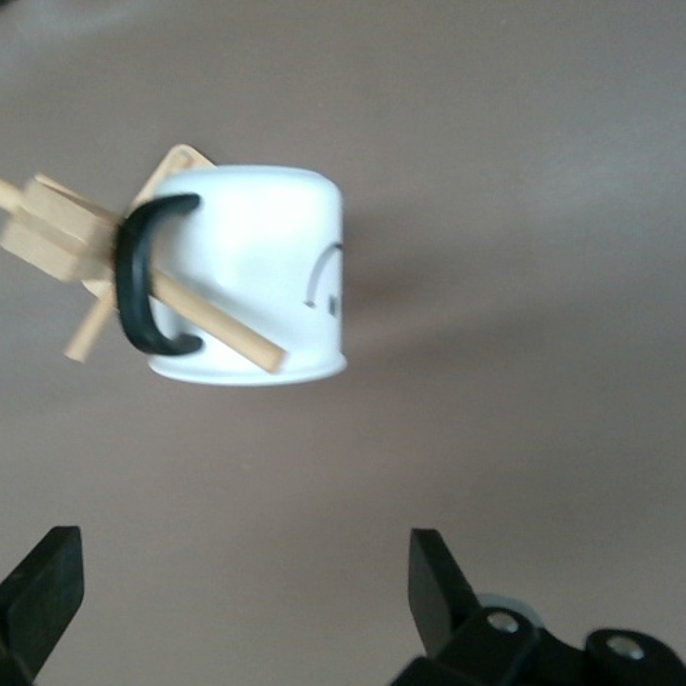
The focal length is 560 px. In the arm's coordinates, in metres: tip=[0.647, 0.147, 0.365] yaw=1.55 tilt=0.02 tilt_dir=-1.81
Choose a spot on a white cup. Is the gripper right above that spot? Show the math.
White cup: at (256, 249)
Going straight down, the gripper lands at: (277, 381)
Error right in the image ≈ 0.001 m
Error up in the image ≈ 0.097 m
Image right, in the arm's axes = (cos(yaw), sin(yaw)) = (cos(1.55), sin(1.55)) = (0.021, 1.000)
Image up, in the arm's axes = (-sin(yaw), cos(yaw)) = (-1.000, 0.021)
Move = error right × image right + error up × image up = 0.001 × (0.021, 1.000) + 0.097 × (-1.000, 0.021) = (-0.097, 0.003) m
Target = tip + move = (0.647, 0.147) + (-0.097, 0.003) = (0.550, 0.150) m
Length of the move = √((-0.097)² + 0.003²) = 0.097 m
Lined up (within 0.02 m)? 0.097 ≥ 0.02, so no
